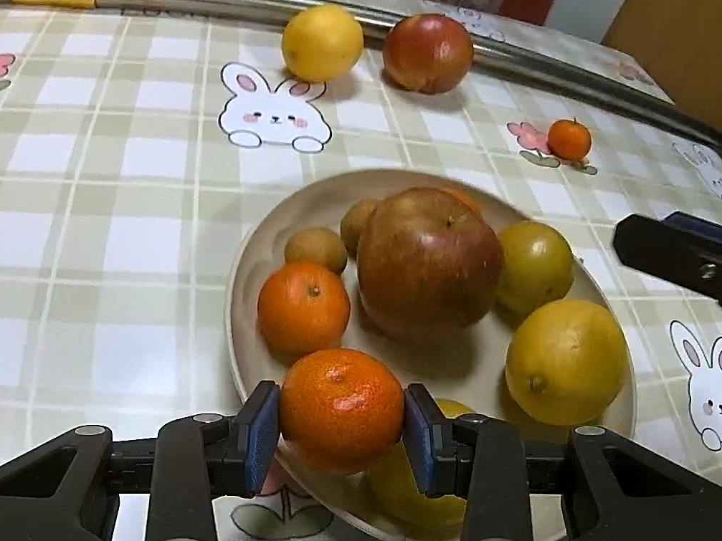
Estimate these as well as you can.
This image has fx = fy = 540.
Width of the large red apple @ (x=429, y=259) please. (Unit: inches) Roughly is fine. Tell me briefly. The large red apple @ (x=429, y=259) is roughly 2 in across.
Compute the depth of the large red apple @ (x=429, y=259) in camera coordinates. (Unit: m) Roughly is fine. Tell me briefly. The distance from the camera to the large red apple @ (x=429, y=259) is 0.20 m.
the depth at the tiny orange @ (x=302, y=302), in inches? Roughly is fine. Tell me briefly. Seen from the camera, the tiny orange @ (x=302, y=302) lies at a depth of 8 in.
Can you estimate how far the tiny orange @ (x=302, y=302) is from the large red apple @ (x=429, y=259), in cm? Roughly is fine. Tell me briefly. Between the large red apple @ (x=429, y=259) and the tiny orange @ (x=302, y=302), the distance is 5 cm.
